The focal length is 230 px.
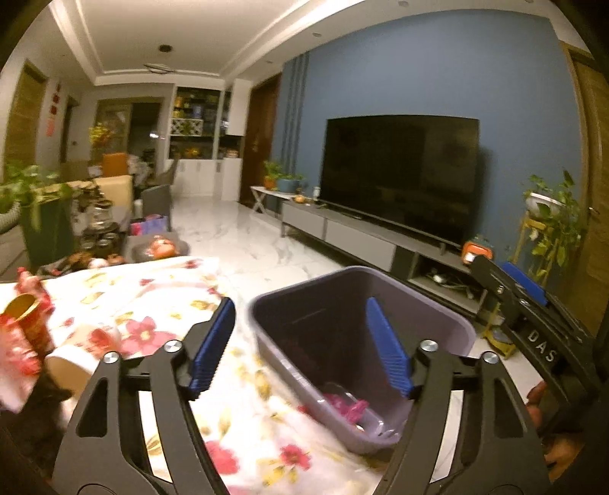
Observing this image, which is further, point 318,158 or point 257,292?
point 318,158

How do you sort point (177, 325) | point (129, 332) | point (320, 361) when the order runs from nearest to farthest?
point (129, 332) → point (177, 325) → point (320, 361)

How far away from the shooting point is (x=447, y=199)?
1255mm

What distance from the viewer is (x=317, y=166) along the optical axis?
246.0cm

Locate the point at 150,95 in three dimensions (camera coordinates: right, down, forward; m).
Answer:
(-3.012, -2.940, 3.181)

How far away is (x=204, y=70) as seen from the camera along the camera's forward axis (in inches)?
128.00

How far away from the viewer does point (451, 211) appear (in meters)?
1.243

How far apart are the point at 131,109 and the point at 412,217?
512.2cm

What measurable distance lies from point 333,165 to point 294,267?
100.3 centimetres

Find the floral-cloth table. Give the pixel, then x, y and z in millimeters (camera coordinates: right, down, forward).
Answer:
[152, 305], at (-200, 83, 257)

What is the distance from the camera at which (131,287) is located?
0.282m

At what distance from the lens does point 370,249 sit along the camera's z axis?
152.2 cm

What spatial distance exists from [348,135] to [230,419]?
2.077 metres

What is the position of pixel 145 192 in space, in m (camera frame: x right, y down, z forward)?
(-1.288, -0.422, 1.565)

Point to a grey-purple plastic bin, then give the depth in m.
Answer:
[430, 301], 0.293 m

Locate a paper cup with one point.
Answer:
(76, 362)

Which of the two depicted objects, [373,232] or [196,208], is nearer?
[373,232]

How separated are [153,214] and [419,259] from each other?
2.011 metres

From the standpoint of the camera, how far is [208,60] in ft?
9.317

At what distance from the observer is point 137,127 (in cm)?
335.2
